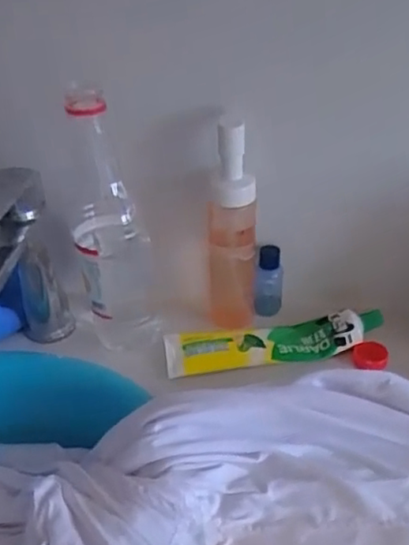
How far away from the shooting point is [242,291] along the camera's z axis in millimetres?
606

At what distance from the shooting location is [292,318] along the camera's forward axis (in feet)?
2.110

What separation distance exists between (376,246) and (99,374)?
305 millimetres

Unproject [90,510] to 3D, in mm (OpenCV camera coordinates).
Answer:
(-84, 174, 426)

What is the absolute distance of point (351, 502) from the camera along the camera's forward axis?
16.80 inches

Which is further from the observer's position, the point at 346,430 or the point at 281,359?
the point at 281,359

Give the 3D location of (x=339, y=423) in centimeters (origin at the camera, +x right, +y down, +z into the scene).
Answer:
(11.0, 12.4, 47.7)

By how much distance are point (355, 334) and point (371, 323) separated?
0.063 feet

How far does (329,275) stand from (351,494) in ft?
0.876

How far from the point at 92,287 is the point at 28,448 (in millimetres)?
160

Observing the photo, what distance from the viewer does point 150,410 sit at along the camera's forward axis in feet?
1.584

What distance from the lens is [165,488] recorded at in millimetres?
424

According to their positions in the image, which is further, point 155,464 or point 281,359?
point 281,359

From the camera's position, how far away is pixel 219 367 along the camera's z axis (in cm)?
56.1

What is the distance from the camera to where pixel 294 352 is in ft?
1.868

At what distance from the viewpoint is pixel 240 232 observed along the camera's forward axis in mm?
564

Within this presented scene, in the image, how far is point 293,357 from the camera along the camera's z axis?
22.36 inches

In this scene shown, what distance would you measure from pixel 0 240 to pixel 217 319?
221 mm

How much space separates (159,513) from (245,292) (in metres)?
0.256

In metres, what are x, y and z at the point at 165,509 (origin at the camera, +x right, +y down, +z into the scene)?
(-0.028, 0.169, 0.412)
